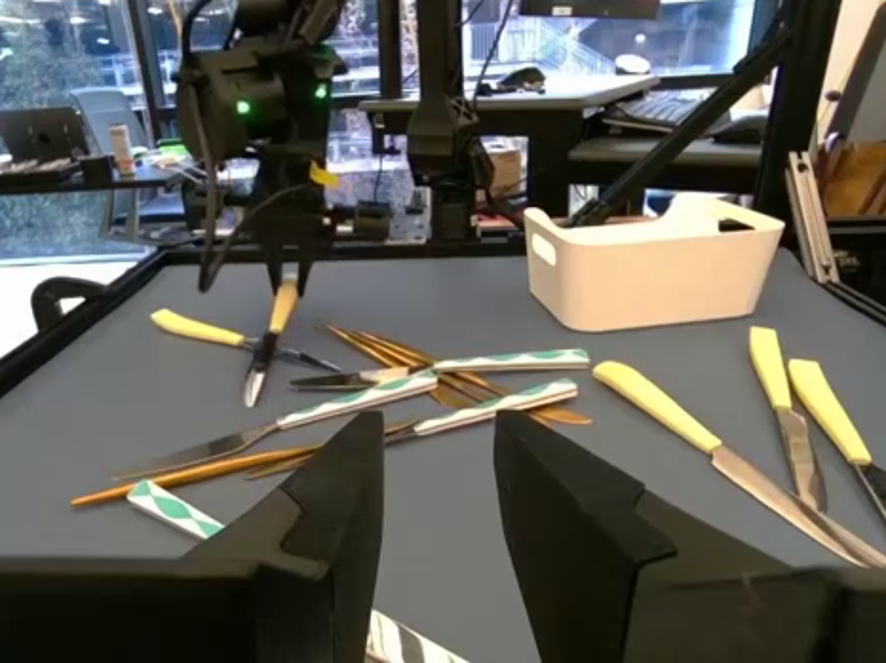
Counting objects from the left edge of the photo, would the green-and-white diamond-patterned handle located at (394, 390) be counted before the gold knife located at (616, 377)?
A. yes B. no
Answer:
A
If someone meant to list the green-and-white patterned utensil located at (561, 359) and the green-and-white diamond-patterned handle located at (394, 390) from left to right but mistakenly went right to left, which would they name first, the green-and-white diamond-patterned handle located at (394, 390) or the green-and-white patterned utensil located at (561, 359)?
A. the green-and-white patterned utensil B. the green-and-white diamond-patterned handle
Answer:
A
